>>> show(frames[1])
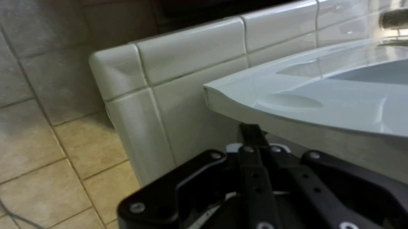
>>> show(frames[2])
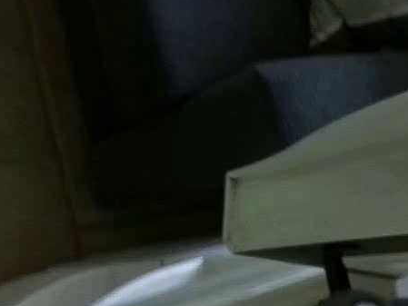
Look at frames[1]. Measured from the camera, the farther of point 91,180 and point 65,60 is point 91,180.
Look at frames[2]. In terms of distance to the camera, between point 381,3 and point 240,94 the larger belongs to point 381,3.
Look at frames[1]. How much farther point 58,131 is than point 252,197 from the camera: 39.4 inches.
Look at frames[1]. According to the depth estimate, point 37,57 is 38.6 inches from the camera.
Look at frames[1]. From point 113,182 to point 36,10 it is 34.5 inches.
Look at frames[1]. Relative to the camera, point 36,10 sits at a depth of 37.2 inches.
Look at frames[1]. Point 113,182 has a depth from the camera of 49.8 inches.
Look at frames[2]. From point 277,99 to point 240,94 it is 2.3 inches.
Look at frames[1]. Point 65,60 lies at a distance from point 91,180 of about 23.8 inches.
